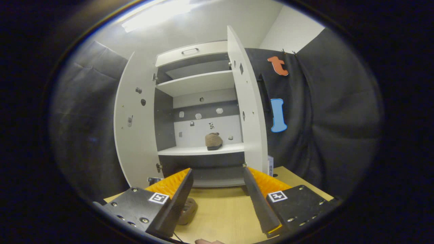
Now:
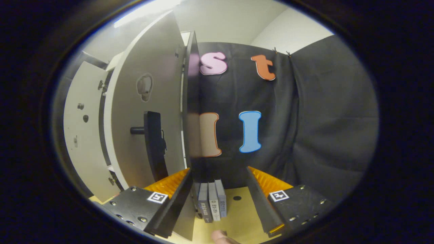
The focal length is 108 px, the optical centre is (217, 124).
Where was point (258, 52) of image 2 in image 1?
[271, 54]
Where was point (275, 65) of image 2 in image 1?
[286, 64]
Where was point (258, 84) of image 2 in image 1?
[277, 79]
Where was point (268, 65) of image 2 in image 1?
[281, 64]
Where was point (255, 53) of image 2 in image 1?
[269, 55]
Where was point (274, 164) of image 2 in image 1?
[299, 142]
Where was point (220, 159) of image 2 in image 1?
hidden
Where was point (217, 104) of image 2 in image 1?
hidden
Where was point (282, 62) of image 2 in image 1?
[291, 61]
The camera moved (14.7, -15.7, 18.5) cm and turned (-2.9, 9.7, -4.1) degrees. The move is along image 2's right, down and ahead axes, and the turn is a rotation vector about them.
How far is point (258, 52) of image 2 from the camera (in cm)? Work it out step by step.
Same point in image 1: (271, 54)
Lens distortion: too large to triangulate
Depth by eye ~ 68.8 cm
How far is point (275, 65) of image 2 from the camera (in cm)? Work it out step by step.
Same point in image 1: (286, 64)
Lens distortion: too large to triangulate
Depth by eye ~ 70.7 cm
